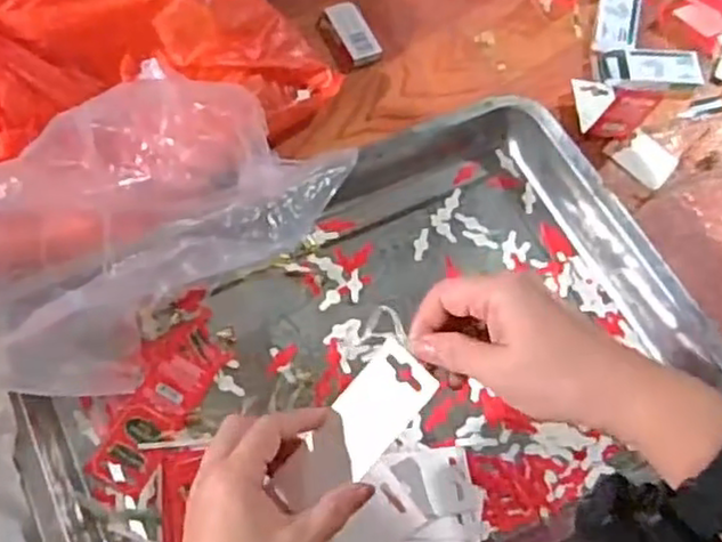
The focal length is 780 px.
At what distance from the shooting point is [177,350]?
1.942 ft

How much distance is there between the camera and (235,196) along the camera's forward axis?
0.59m

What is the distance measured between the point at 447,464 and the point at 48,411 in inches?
11.44

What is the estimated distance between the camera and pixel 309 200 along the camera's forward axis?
1.952ft

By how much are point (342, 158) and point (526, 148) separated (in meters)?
0.17

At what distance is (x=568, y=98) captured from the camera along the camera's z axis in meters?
0.72

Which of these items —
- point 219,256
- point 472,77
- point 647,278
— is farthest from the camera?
point 472,77

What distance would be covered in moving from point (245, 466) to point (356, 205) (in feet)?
1.02

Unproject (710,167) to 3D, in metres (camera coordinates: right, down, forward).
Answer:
(0.315, -0.095, 0.717)

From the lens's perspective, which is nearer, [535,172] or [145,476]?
[145,476]

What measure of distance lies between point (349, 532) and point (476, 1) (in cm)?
52.1

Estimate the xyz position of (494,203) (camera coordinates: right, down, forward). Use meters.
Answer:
(0.115, -0.059, 0.680)

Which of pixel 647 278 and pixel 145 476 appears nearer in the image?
pixel 145 476

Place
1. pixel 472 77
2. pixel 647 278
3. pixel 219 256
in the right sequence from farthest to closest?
pixel 472 77
pixel 647 278
pixel 219 256

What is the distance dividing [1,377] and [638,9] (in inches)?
26.30

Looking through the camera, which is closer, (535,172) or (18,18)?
(18,18)

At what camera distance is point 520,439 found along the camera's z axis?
0.59m

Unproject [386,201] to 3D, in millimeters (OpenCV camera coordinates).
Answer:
(20, -61, 668)

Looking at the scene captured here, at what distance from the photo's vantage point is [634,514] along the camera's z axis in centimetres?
39.2

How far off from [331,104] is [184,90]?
0.16 metres

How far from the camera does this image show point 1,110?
1.832 ft

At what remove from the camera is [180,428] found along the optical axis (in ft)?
1.86

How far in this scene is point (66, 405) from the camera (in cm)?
57.2
